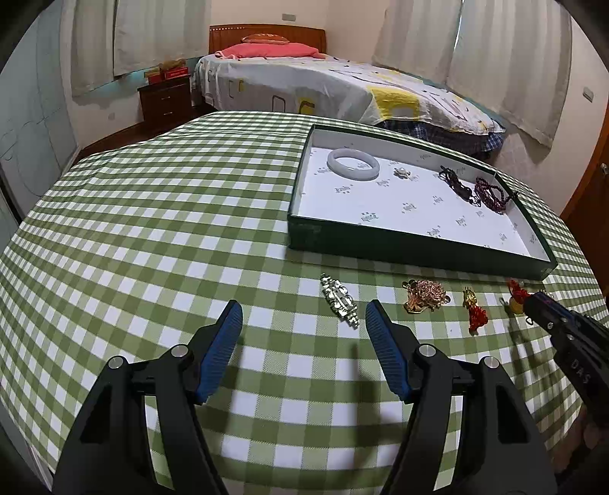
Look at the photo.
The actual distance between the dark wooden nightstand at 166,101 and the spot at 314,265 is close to 213 cm.
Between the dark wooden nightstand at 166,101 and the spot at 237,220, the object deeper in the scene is the dark wooden nightstand at 166,101.
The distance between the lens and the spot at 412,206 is 25 cm.
